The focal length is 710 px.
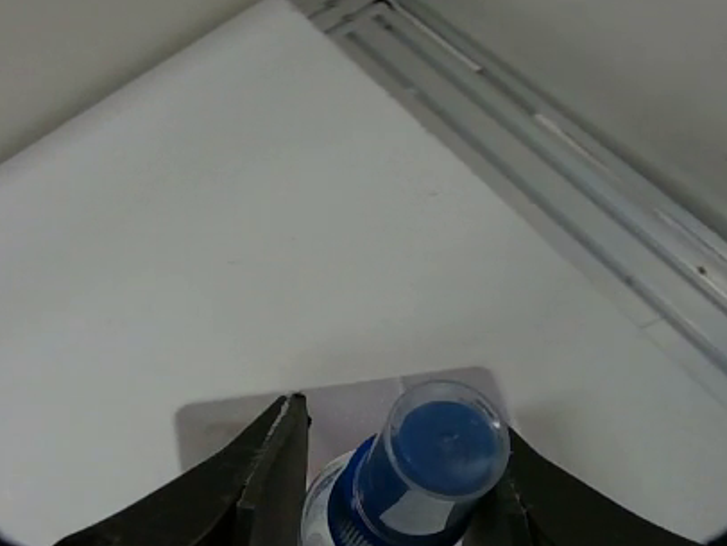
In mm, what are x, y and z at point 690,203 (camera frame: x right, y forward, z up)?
(239, 512, 51)

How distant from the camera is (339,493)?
0.12 m

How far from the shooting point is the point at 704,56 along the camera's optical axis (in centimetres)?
43.2

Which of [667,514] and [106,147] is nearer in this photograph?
[667,514]

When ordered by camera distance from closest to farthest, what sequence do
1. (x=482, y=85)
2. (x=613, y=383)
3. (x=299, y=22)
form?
(x=613, y=383) → (x=482, y=85) → (x=299, y=22)

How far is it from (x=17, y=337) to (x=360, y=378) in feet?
0.88

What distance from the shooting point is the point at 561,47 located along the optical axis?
1.806 ft

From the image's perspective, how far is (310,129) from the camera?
56.8 centimetres

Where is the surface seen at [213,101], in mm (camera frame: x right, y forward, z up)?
(-126, 610, 145)

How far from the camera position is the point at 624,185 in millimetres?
511

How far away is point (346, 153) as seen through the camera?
547mm

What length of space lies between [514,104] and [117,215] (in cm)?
32.9

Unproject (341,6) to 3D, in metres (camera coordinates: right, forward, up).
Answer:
(-0.021, 0.680, 0.251)

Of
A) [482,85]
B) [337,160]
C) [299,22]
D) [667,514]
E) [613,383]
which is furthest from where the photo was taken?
[299,22]

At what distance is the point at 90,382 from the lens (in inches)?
19.17

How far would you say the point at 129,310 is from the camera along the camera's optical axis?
512mm

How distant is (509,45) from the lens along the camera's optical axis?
60.7cm

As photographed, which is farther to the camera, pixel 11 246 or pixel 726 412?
pixel 11 246

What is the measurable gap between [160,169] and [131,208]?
0.04m

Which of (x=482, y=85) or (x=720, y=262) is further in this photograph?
(x=482, y=85)

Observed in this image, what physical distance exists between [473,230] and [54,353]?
310mm

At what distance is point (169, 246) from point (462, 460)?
1.535ft

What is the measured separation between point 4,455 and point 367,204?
11.92 inches
